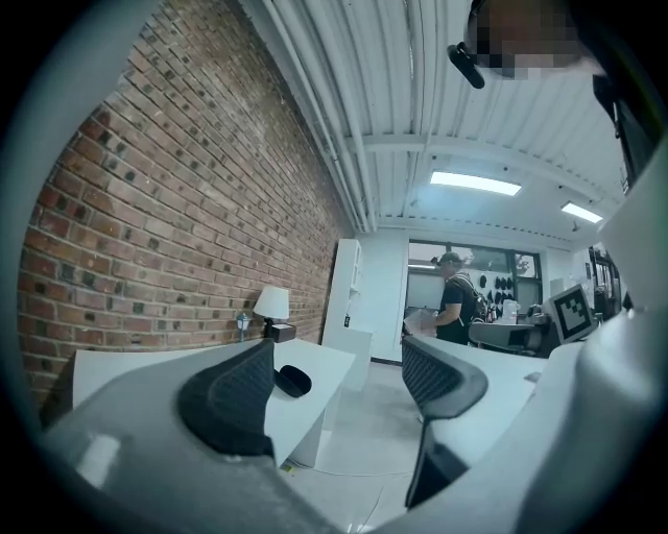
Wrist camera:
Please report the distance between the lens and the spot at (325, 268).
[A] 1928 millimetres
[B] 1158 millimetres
[A]
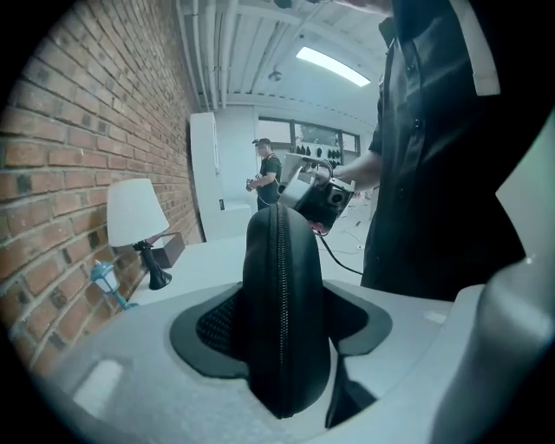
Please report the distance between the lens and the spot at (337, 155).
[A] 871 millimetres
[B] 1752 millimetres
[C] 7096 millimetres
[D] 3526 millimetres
[D]
